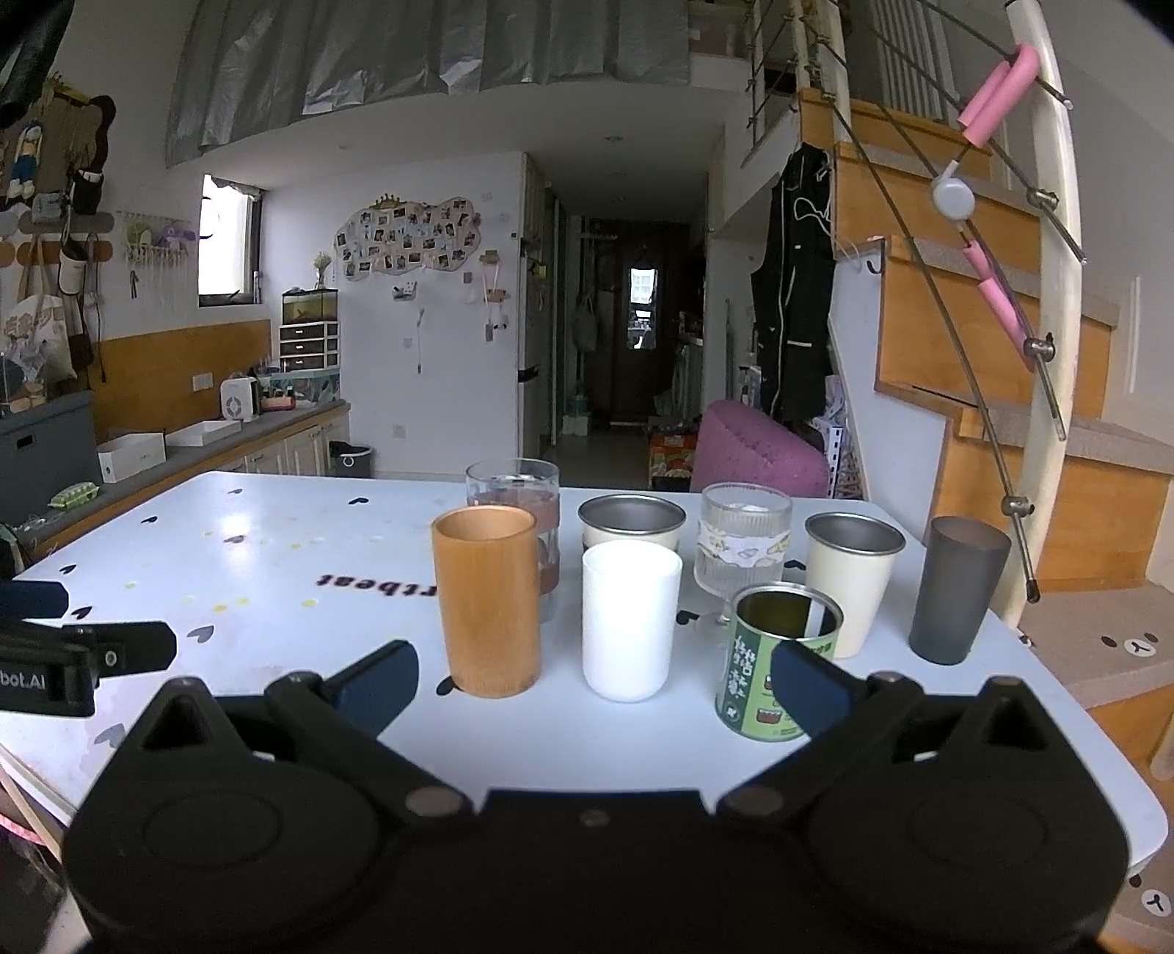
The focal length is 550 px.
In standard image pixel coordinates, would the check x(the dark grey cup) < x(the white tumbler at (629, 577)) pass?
no

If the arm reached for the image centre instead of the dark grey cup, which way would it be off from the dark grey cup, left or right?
left

